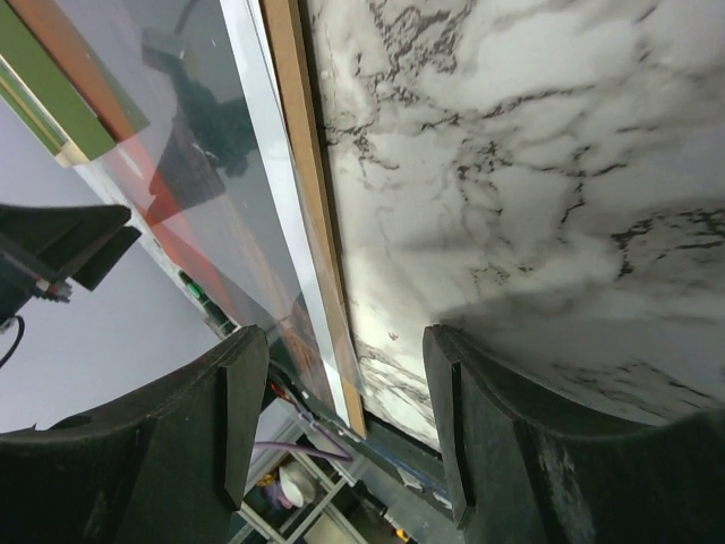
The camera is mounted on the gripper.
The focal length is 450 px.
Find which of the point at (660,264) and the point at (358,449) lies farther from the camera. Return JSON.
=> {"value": "point at (358,449)"}
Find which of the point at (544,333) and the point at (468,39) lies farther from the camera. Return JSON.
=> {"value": "point at (544,333)"}
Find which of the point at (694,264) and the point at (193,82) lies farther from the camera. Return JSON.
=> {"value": "point at (193,82)"}
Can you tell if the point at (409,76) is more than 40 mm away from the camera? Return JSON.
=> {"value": true}
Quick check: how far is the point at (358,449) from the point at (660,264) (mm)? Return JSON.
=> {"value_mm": 471}
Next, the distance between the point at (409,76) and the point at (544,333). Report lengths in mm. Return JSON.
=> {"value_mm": 69}
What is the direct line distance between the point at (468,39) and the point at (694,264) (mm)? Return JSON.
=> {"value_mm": 51}
